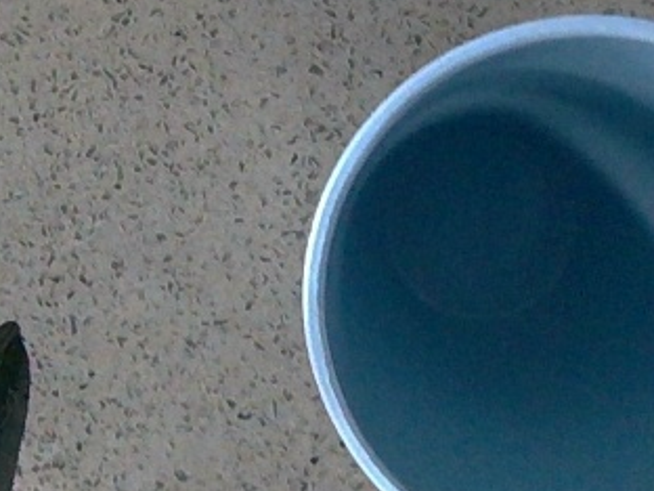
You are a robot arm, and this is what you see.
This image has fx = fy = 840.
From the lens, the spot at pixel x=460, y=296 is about 218 millimetres away.
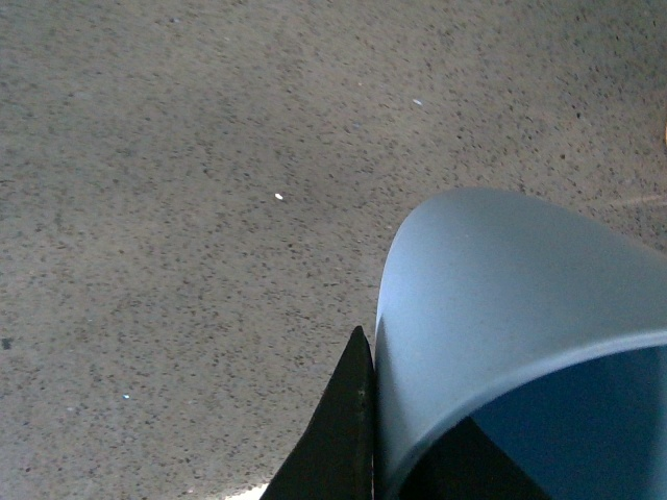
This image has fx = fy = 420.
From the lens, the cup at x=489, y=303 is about 75 millimetres away.
